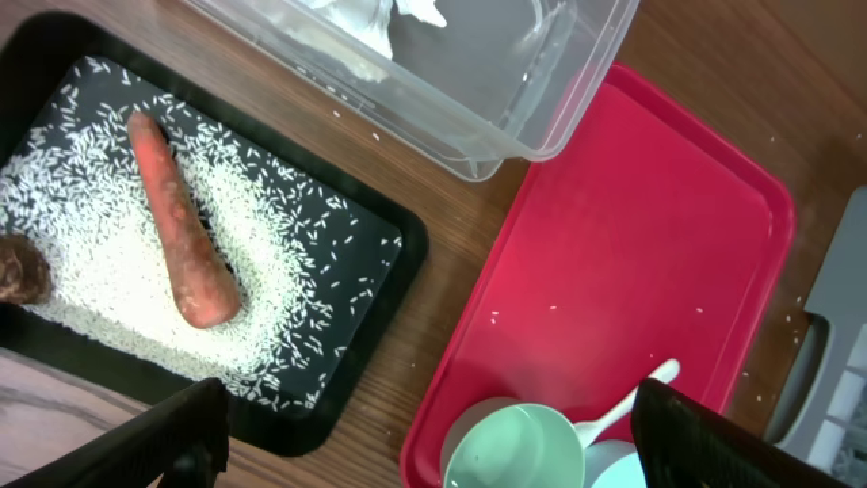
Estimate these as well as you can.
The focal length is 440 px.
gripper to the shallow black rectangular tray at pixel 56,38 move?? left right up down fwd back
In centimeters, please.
left by 22.7, then up by 6.9, then forward by 21.9

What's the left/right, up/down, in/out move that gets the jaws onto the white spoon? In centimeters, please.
right by 14.2, then down by 25.2, then forward by 21.3

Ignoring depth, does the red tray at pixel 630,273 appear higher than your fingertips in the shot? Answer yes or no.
yes

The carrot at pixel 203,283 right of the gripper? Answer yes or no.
no

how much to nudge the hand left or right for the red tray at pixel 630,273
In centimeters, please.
right by 18.3

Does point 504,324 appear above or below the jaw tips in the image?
above

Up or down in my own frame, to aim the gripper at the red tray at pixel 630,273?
down

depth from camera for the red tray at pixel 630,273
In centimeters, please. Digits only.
41.0

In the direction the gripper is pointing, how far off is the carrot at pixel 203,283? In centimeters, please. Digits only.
16.4

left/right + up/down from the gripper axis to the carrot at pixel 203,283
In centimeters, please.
left by 14.4, then down by 7.0

